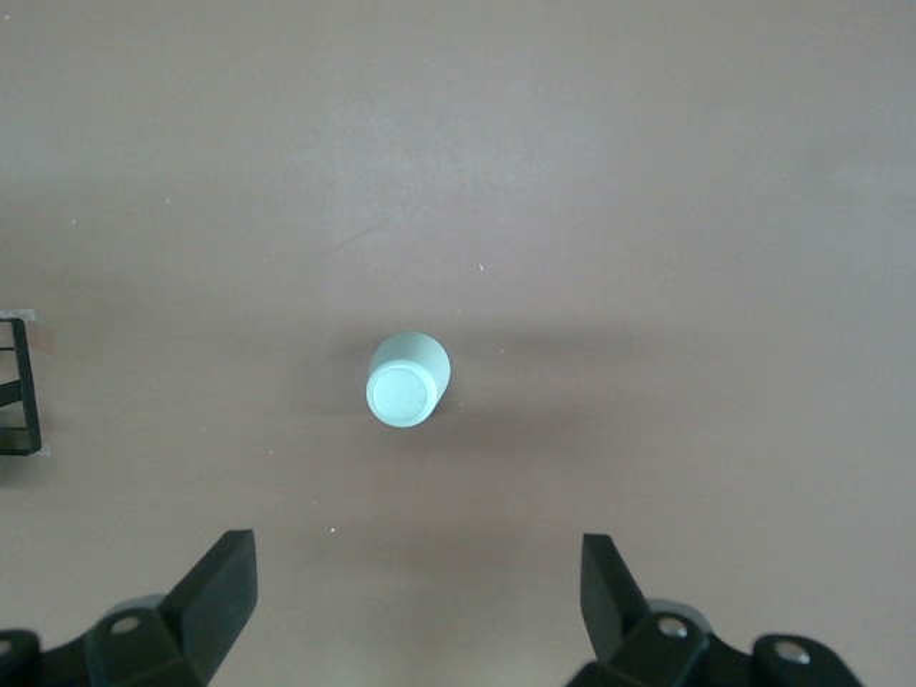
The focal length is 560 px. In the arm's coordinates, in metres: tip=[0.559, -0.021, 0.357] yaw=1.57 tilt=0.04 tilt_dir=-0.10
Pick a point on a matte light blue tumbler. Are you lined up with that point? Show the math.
Matte light blue tumbler: pixel (408, 368)
Spot straight below the gripper: (447, 351)
Gap right in the picture ~ -0.028 m
Gap up in the picture ~ 0.000 m
Picture right, in the arm's axes = (cos(yaw), sin(yaw)) = (cos(1.57), sin(1.57)) = (0.001, 1.000)
Picture up, in the arm's axes = (-sin(yaw), cos(yaw)) = (-1.000, 0.001)
Move = gap right * picture right + gap up * picture up = -0.028 * (0.001, 1.000) + 0.000 * (-1.000, 0.001) = (0.000, -0.028) m
Goal = tip + move = (0.559, -0.021) + (0.000, -0.028) = (0.559, -0.049) m
Length of the move = sqrt(0.000**2 + (-0.028)**2) = 0.028 m
Lined up (within 0.02 m)? 0.028 >= 0.02, so no
